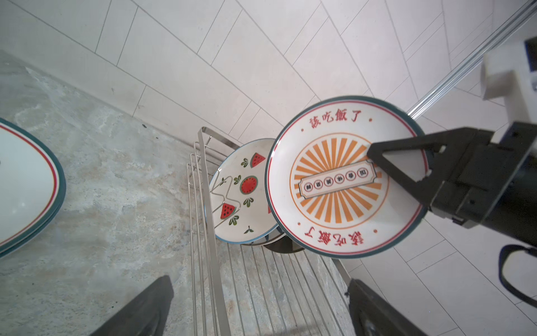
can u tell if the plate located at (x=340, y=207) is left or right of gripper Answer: Right
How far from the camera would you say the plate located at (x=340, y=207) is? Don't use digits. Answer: Twenty-two centimetres
